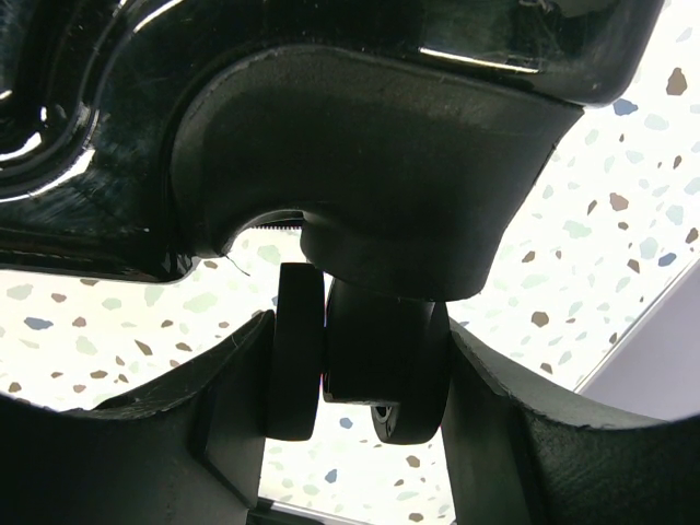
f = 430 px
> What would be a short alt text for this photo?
Gripper jaws around a glossy black object's lower part
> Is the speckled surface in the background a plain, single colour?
No, it has multicoloured flecks
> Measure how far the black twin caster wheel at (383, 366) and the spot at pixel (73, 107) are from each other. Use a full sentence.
The estimated distance from the spot at pixel (73, 107) to the black twin caster wheel at (383, 366) is 8.6 cm.
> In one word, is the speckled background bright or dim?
Bright
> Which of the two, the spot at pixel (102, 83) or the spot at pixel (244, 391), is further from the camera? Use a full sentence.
Ranking the spot at pixel (102, 83) and the spot at pixel (244, 391) by depth, the farther comes out as the spot at pixel (244, 391).
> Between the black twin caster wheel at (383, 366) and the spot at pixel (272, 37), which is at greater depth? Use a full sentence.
Comparing how far the black twin caster wheel at (383, 366) and the spot at pixel (272, 37) are from the camera, the farther is the black twin caster wheel at (383, 366).
